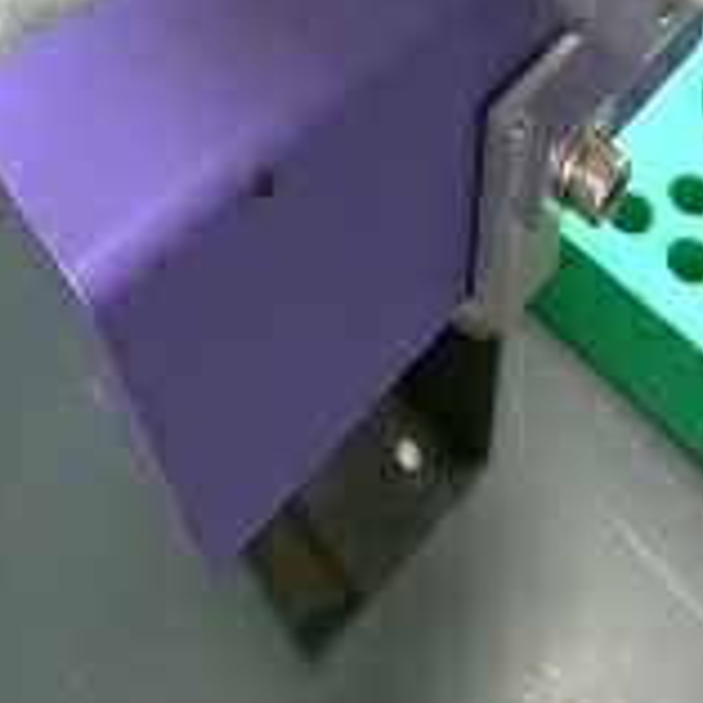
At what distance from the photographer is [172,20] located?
0.103m

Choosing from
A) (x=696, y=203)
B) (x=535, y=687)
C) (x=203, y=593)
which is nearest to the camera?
(x=535, y=687)

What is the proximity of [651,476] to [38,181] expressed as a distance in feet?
0.933

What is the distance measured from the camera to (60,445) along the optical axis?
34.4 cm

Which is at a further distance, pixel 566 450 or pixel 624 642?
pixel 566 450

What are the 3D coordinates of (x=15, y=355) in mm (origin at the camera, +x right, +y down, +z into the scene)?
(-172, 2, 372)

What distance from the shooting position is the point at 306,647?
289mm

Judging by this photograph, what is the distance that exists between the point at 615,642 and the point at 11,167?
10.25 inches

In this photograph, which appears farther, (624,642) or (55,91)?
(624,642)

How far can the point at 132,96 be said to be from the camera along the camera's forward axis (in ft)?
0.314

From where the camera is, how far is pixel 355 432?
323mm

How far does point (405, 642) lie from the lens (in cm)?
28.5

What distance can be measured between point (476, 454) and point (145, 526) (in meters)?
0.150

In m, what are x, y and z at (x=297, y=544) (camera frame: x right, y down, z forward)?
(-0.021, 0.058, 0.286)

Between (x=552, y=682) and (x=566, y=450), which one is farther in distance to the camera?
(x=566, y=450)

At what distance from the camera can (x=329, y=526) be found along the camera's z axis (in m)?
0.304

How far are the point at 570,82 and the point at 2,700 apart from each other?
0.285m

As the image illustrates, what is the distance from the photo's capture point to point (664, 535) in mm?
294

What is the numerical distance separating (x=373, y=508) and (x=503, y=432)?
6.8cm

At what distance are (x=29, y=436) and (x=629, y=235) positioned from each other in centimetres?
29.2

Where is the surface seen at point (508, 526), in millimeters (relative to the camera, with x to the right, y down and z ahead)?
(69, 57, 303)

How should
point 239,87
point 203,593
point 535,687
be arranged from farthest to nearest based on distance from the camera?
point 203,593 > point 535,687 > point 239,87

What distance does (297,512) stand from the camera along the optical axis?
0.993 ft
